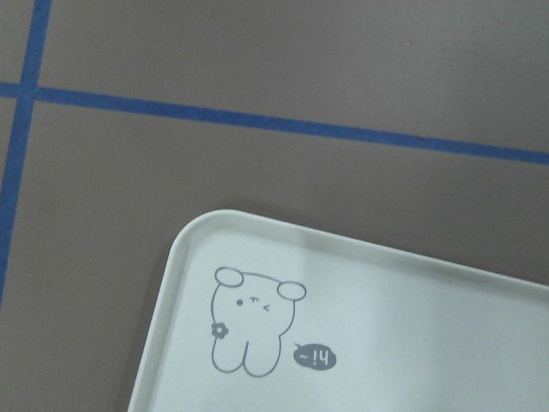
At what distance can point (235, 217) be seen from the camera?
25.3 centimetres

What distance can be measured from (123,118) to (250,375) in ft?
0.596

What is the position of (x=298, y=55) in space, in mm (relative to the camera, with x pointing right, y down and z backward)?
(17, -110, -286)

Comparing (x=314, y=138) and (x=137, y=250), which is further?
(x=314, y=138)

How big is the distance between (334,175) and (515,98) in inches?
6.58

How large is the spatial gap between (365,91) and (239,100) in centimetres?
9.3

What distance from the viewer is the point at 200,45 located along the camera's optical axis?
0.274 metres

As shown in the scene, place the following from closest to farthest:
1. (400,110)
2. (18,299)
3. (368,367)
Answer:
1. (18,299)
2. (368,367)
3. (400,110)

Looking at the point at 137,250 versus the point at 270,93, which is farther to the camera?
the point at 270,93

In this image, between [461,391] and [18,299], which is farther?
[461,391]

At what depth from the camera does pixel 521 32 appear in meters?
0.327

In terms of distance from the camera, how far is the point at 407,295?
0.274 meters

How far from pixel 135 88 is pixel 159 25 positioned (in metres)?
0.048

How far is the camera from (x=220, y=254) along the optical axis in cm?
25.4

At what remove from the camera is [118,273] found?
243 mm

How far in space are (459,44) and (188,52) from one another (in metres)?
0.210

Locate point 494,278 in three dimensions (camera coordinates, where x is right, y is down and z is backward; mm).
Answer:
(157, 50, -284)

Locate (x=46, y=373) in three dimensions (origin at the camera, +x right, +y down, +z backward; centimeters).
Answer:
(-13.1, 9.5, -22.9)

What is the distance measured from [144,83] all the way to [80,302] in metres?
0.144

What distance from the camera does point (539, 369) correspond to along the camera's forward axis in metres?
0.284

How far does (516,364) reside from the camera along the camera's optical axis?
28.1 centimetres

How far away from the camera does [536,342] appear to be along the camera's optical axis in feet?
0.939

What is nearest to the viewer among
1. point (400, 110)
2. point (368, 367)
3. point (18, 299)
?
point (18, 299)
